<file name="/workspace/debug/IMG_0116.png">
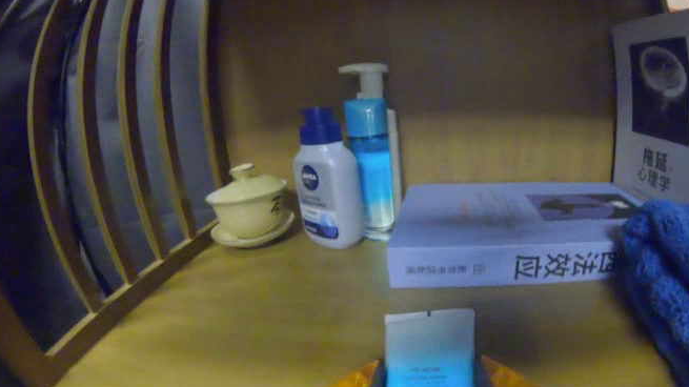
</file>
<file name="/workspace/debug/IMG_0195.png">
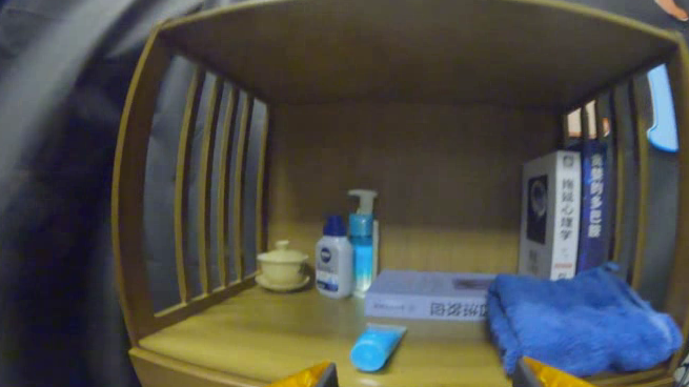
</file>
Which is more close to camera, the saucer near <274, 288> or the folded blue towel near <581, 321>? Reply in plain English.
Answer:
Of the saucer near <274, 288> and the folded blue towel near <581, 321>, the camera is closer to the folded blue towel.
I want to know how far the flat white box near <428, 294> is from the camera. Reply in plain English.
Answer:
The estimated depth of the flat white box near <428, 294> from the camera is 40.7 cm.
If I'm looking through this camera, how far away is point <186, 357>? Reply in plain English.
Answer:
The camera's distance to point <186, 357> comes out to 28.1 cm.
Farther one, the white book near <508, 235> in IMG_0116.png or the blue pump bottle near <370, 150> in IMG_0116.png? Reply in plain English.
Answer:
Between the white book near <508, 235> in IMG_0116.png and the blue pump bottle near <370, 150> in IMG_0116.png, the one lying at greater depth is the blue pump bottle.
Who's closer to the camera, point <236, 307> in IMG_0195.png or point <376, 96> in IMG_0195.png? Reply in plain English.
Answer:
Checking point <236, 307> in IMG_0195.png against point <376, 96> in IMG_0195.png, the one with less depth is point <236, 307> in IMG_0195.png.
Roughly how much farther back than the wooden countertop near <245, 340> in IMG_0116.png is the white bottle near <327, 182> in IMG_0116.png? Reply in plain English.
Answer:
The white bottle near <327, 182> in IMG_0116.png is farther from the camera than the wooden countertop near <245, 340> in IMG_0116.png by 9.7 cm.
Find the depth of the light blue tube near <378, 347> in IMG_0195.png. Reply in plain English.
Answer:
The estimated depth of the light blue tube near <378, 347> in IMG_0195.png from the camera is 25.7 cm.
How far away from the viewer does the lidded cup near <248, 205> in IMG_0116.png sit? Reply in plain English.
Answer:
The z-distance from the camera to the lidded cup near <248, 205> in IMG_0116.png is 31.7 cm.
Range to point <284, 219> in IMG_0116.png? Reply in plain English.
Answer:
The estimated depth of point <284, 219> in IMG_0116.png from the camera is 35.0 cm.
